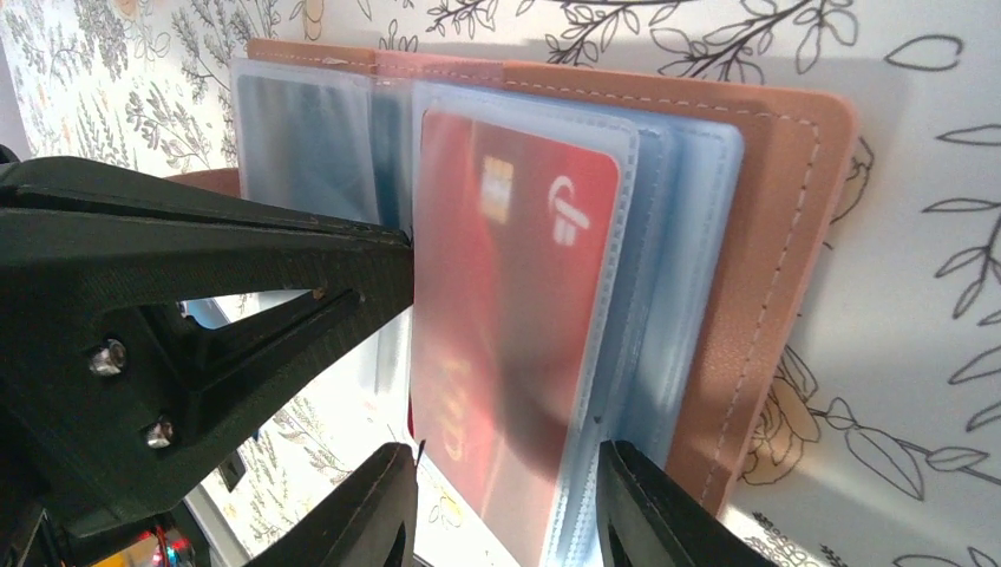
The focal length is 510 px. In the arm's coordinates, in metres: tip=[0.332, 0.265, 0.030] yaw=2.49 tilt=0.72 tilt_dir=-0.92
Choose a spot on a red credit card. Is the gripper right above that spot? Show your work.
Red credit card: at (516, 189)
Spot straight below the gripper: (527, 458)
Gap right in the image ≈ -0.002 m
Gap up in the image ≈ 0.051 m
Image right, in the arm's axes = (cos(yaw), sin(yaw)) = (cos(2.49), sin(2.49)) = (-0.795, 0.606)
Image up, in the arm's axes = (-sin(yaw), cos(yaw)) = (-0.606, -0.795)
Move = gap right · image right + gap up · image up = -0.002 · (-0.795, 0.606) + 0.051 · (-0.606, -0.795) = (-0.029, -0.042) m
Target = tip + move = (0.332, 0.265) + (-0.029, -0.042) = (0.303, 0.223) m
Distance to move = √((-0.029)² + (-0.042)²) = 0.051 m
Lined up (within 0.02 m)? 0.051 ≥ 0.02, so no
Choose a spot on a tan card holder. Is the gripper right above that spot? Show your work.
Tan card holder: at (797, 126)
Spot straight below the gripper: (527, 458)
Gap right in the image ≈ 0.037 m
Gap up in the image ≈ 0.060 m
Image right, in the arm's axes = (cos(yaw), sin(yaw)) = (cos(2.49), sin(2.49)) = (-0.795, 0.606)
Image up, in the arm's axes = (-sin(yaw), cos(yaw)) = (-0.606, -0.795)
Move = gap right · image right + gap up · image up = 0.037 · (-0.795, 0.606) + 0.060 · (-0.606, -0.795) = (-0.066, -0.025) m
Target = tip + move = (0.332, 0.265) + (-0.066, -0.025) = (0.266, 0.240) m
Distance to move = √((-0.066)² + (-0.025)²) = 0.071 m
Lined up (within 0.02 m)? 0.071 ≥ 0.02, so no
